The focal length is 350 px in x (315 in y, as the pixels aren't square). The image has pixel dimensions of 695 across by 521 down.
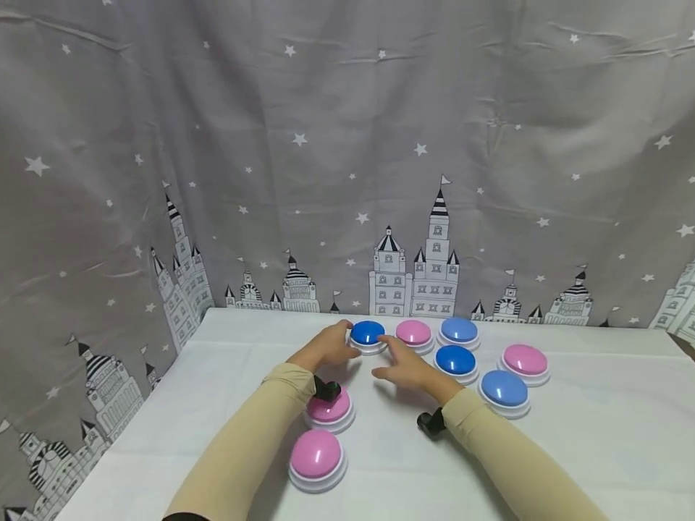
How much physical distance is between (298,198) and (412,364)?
1.286ft

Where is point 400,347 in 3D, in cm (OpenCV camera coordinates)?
(9.1, 16.8, 60.6)

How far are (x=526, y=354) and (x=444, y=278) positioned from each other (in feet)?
0.719

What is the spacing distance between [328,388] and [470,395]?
0.209 metres

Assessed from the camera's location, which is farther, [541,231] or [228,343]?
[228,343]

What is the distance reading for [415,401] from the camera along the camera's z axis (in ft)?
1.945

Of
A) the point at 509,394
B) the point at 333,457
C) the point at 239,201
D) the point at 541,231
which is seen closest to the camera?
the point at 333,457

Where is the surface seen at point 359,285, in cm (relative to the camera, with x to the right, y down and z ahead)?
(2.6, 6.1, 77.9)

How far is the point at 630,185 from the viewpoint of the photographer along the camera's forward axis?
55.5 cm

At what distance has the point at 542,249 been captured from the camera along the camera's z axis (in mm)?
656

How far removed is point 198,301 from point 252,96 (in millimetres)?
518

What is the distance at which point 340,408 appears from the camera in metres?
0.568

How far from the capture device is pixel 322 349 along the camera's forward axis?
22.41 inches

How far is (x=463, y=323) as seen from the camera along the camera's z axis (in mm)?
717

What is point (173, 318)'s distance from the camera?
69.9 centimetres

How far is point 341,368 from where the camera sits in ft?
2.196

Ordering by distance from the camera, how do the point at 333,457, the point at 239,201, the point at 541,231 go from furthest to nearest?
the point at 239,201, the point at 541,231, the point at 333,457

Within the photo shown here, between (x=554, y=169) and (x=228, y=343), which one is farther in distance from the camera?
(x=228, y=343)

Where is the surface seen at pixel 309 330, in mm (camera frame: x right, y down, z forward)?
(-83, 174, 779)

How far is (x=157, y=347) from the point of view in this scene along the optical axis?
2.144 feet

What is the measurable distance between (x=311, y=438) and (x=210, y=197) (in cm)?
53.6

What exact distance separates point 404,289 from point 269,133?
1.441ft

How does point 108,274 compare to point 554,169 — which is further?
point 554,169
